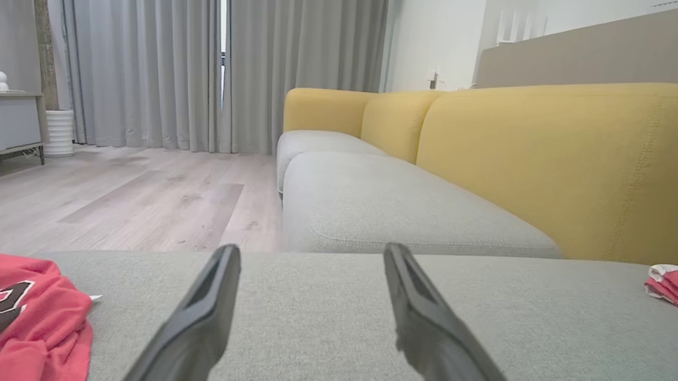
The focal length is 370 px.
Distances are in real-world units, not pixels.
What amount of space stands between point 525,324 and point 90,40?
13.655 ft

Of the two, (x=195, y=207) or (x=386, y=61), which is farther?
(x=386, y=61)

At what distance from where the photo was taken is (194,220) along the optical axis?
67.14 inches

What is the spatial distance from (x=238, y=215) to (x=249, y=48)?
232.0 centimetres

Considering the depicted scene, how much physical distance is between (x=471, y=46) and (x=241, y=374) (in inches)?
83.48

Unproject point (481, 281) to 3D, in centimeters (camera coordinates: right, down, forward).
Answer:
(17.4, 11.3, 45.8)

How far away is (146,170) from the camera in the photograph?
262.1 cm

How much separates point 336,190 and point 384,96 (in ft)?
5.687

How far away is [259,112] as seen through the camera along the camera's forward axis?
12.246 ft

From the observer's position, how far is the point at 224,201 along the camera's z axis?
6.730ft

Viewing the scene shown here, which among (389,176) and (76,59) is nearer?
(389,176)

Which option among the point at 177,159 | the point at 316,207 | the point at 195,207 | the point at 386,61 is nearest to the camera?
the point at 316,207

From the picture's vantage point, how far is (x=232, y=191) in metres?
2.293

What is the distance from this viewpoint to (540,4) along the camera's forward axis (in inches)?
77.01

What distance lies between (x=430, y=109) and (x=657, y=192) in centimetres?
109.5

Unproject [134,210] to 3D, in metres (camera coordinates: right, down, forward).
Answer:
(-1.011, 0.098, 1.742)

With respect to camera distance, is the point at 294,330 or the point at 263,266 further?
the point at 263,266

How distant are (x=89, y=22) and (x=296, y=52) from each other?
191.5cm

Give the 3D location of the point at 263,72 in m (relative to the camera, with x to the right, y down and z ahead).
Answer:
(-0.735, -1.149, 3.659)

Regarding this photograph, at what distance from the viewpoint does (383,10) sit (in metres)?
3.742

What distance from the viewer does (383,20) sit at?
12.329 ft

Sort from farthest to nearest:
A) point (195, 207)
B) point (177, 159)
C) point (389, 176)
point (177, 159)
point (195, 207)
point (389, 176)

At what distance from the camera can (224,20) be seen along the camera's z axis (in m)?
3.515
